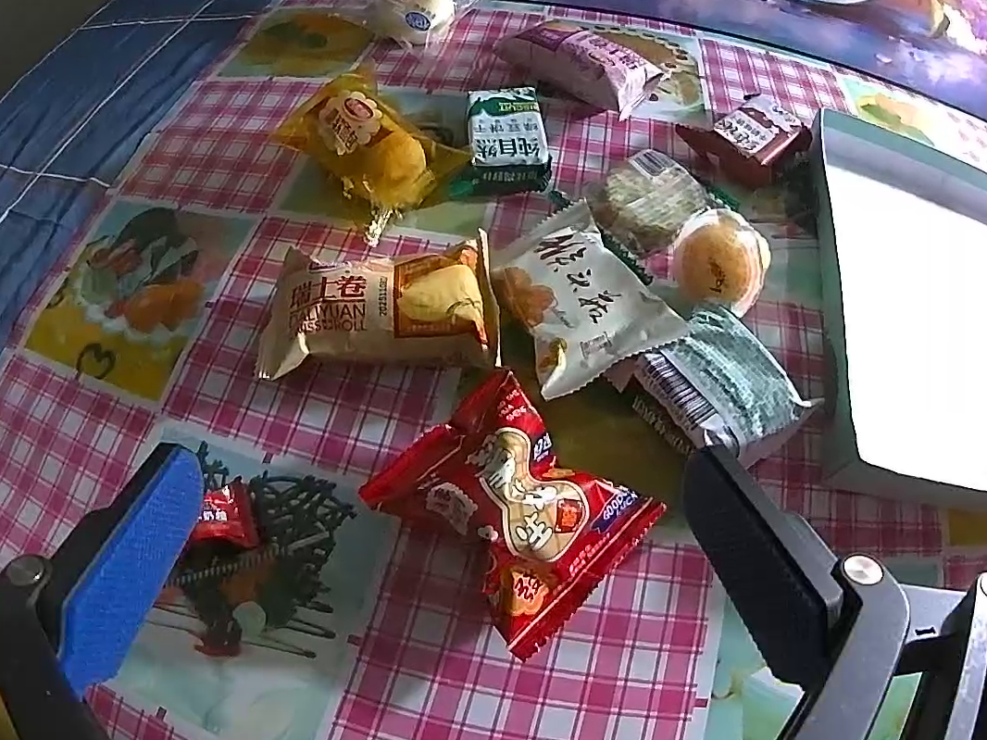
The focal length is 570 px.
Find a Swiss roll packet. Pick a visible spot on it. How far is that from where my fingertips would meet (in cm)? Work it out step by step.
Where the fingertips would meet: at (437, 434), depth ≈ 13.1 cm
Swiss roll packet: at (386, 312), depth ≈ 22.1 cm
Forward = object depth - fingertip depth = 22.1 - 13.1 = 9.0 cm
Right of the fingertips ≈ -2.0 cm
Down from the fingertips ≈ -2.5 cm
Distance = √(forward² + right² + down²) = √(9.0² + (-2.0)² + (-2.5)²) = 9.6 cm
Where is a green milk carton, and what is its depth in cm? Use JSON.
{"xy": [506, 143], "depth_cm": 28.6}
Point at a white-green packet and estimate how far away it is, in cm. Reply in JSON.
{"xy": [731, 382], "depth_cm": 19.4}
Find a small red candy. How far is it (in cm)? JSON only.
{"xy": [225, 521], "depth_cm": 19.4}
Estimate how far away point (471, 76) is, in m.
0.36
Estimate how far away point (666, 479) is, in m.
0.20
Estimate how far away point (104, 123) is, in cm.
38.7
